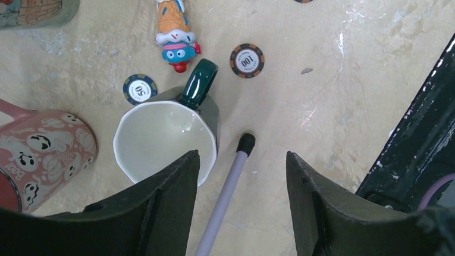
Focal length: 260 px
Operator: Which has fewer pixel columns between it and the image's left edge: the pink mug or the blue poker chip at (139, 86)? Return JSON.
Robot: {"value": "the pink mug"}
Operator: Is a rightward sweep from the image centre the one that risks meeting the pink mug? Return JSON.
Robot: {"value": "no"}
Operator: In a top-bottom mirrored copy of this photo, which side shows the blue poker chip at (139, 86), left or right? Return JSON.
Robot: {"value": "left"}
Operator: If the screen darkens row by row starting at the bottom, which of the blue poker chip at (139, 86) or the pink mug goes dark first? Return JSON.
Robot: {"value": "the pink mug"}
